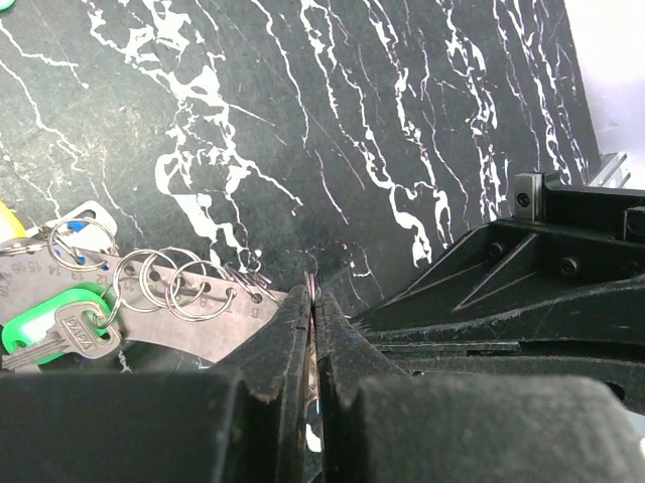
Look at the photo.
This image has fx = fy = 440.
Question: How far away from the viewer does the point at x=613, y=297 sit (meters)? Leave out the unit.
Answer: 0.121

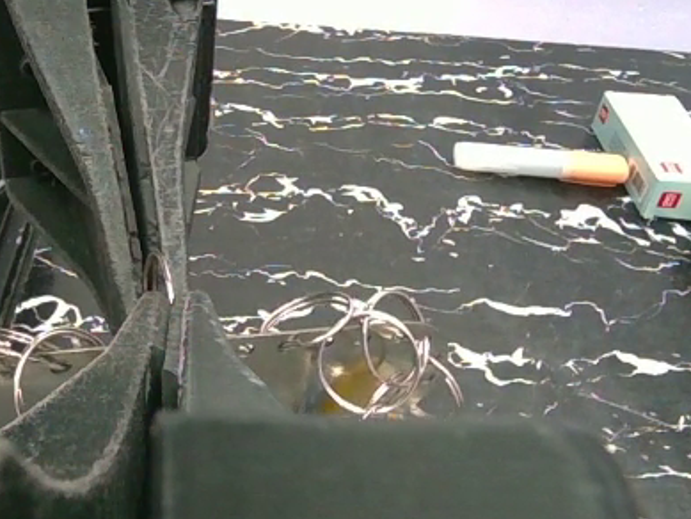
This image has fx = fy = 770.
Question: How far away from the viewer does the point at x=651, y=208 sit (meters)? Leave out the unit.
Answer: 0.552

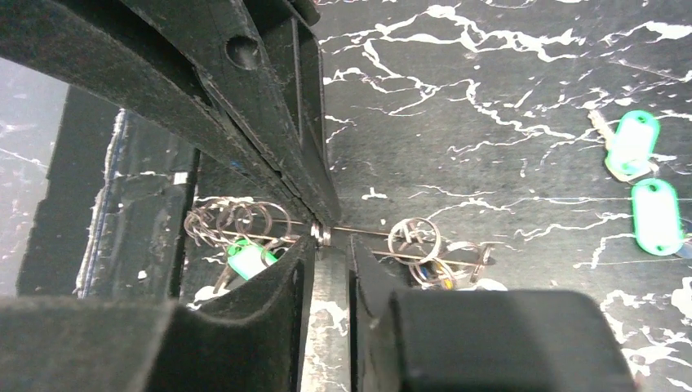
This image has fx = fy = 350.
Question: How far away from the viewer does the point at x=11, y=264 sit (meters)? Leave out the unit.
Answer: 0.261

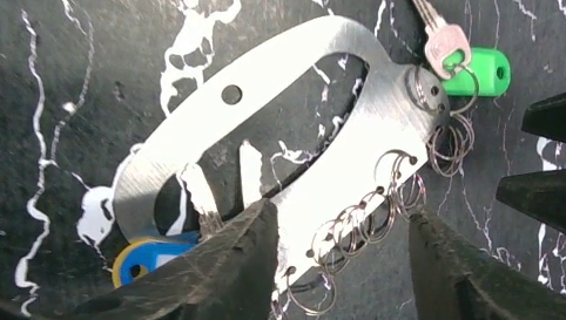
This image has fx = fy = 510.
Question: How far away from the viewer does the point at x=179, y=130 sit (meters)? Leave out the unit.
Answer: 0.190

